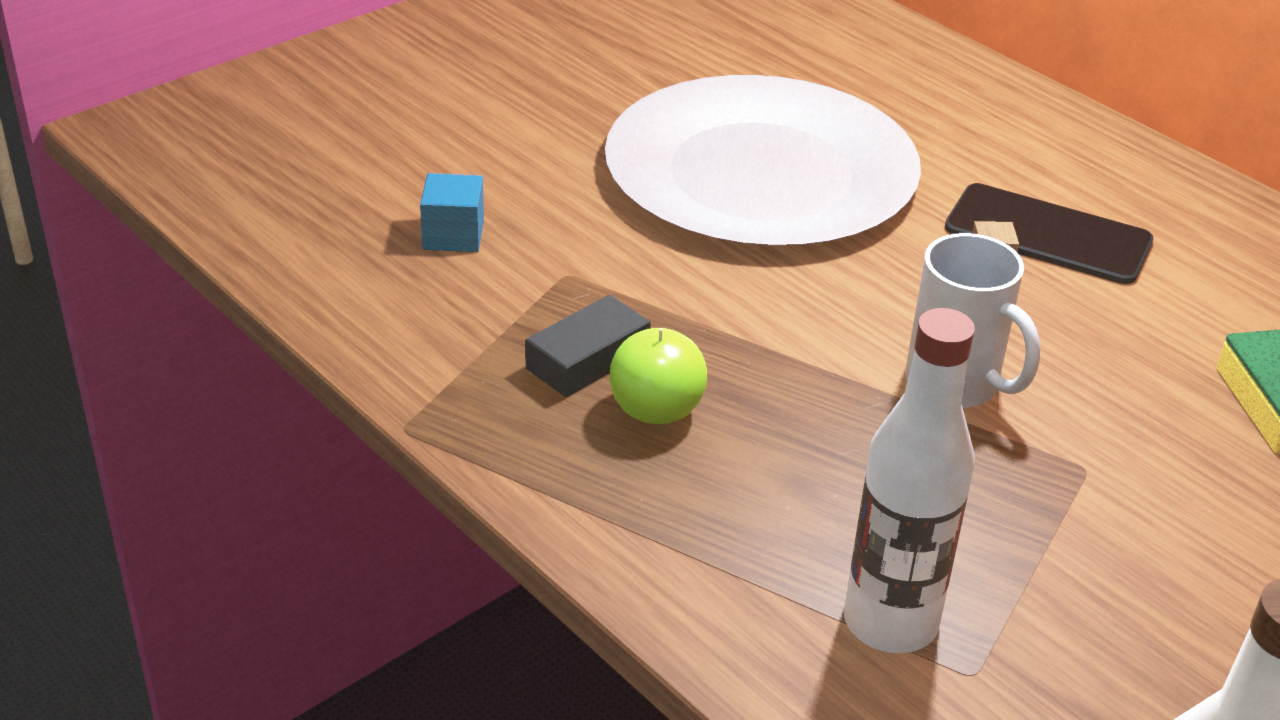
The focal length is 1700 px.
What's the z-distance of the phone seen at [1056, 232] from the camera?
Around 1.39 m
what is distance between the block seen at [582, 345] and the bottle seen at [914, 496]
Around 0.34 m
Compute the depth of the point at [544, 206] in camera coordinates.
Around 1.40 m
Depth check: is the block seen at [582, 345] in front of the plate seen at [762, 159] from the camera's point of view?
Yes
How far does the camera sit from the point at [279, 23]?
Around 1.59 m
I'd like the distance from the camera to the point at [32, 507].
Around 2.41 m
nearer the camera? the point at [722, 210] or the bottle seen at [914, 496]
The bottle seen at [914, 496]
